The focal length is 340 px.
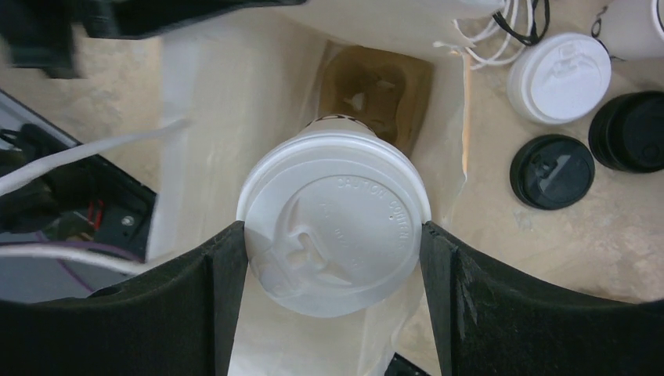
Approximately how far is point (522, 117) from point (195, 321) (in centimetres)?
41.5

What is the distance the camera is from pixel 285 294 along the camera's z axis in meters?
0.154

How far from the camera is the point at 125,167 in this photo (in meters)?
0.456

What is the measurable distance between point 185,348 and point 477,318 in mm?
74

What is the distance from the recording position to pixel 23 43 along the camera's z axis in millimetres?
97

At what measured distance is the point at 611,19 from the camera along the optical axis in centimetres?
33.1

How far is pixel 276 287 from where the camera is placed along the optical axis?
0.152m

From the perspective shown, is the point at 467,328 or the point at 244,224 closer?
the point at 467,328

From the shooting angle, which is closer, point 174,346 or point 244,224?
point 174,346

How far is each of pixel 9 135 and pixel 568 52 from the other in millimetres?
684

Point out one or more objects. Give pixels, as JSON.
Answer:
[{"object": "cardboard carrier", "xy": [377, 87]}]

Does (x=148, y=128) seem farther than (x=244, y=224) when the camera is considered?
Yes

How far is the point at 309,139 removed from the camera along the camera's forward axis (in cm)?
13.7

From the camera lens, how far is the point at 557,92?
1.148ft

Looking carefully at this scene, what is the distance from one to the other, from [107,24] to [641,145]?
46.8 centimetres

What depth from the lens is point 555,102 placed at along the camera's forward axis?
0.353m

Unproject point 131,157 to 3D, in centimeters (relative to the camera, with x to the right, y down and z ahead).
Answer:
(-27.8, -4.9, 45.3)

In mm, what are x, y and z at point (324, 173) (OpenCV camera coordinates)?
(-5, -8, 135)
